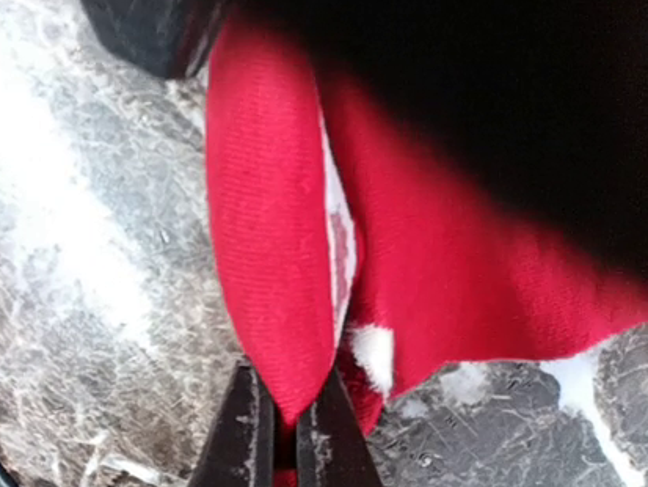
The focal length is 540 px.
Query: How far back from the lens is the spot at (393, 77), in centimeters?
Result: Around 8.7 centimeters.
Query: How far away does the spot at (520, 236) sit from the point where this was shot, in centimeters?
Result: Around 9.6 centimeters.
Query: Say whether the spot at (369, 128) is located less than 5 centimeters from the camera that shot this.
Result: No.
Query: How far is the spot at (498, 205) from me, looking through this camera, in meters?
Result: Around 0.094 meters.
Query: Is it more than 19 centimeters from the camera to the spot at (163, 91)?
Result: No.
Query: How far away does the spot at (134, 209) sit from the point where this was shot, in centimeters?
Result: Around 9.2 centimeters.
